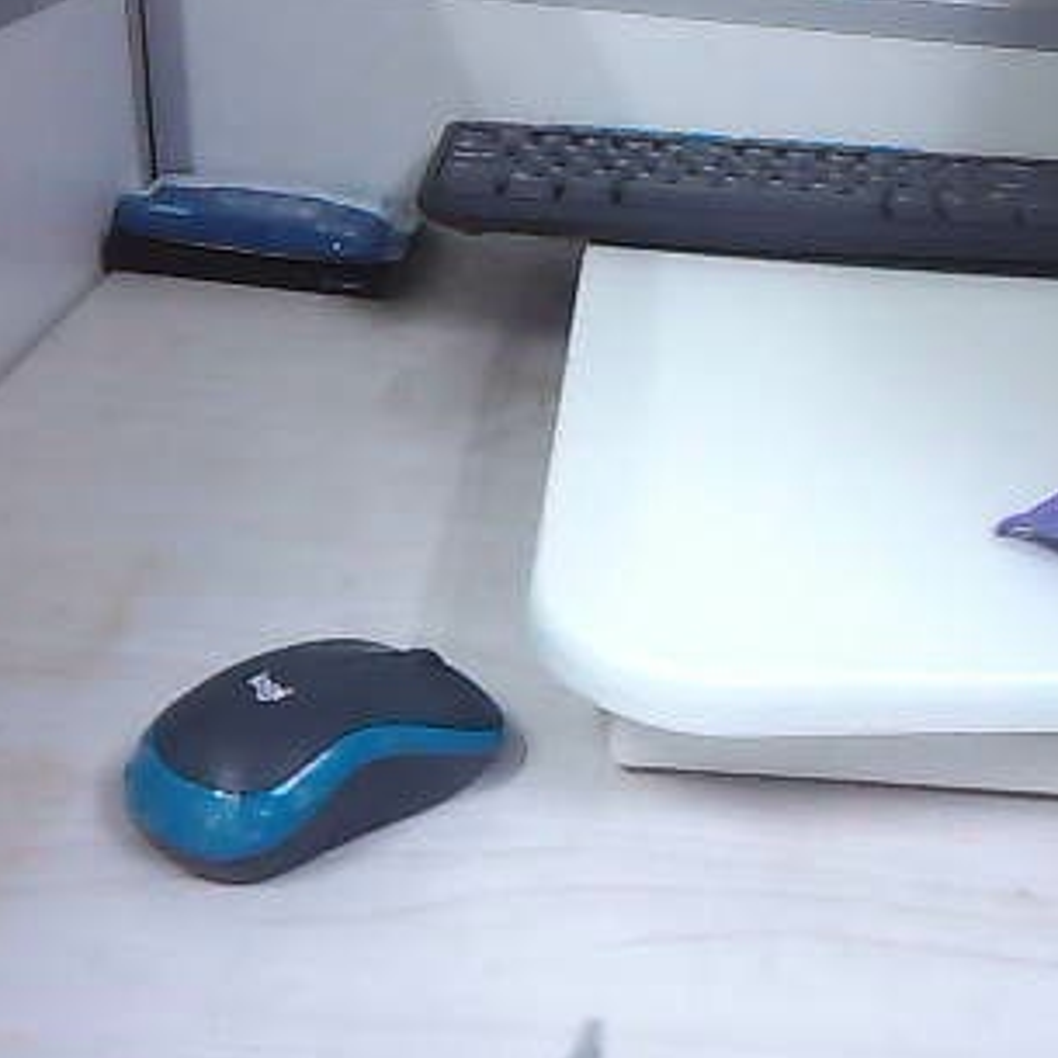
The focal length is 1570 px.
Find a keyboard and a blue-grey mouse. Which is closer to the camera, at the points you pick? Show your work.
Keyboard: pixel (761, 199), depth ≈ 67.8 cm
Blue-grey mouse: pixel (313, 740), depth ≈ 37.2 cm
Compare the depths: 37.2 < 67.8
Closer: blue-grey mouse
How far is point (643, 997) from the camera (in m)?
0.355
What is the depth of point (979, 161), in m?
0.781
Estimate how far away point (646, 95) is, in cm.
79.3
